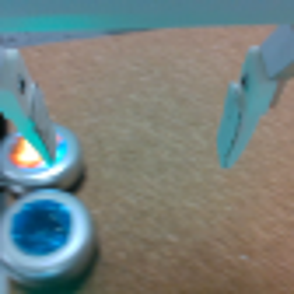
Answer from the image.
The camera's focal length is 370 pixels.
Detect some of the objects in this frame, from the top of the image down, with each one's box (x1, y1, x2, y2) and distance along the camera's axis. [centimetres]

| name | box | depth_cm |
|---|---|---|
| round silver container | [4, 126, 84, 192] | 29.8 |
| round silver container | [0, 189, 98, 287] | 25.3 |

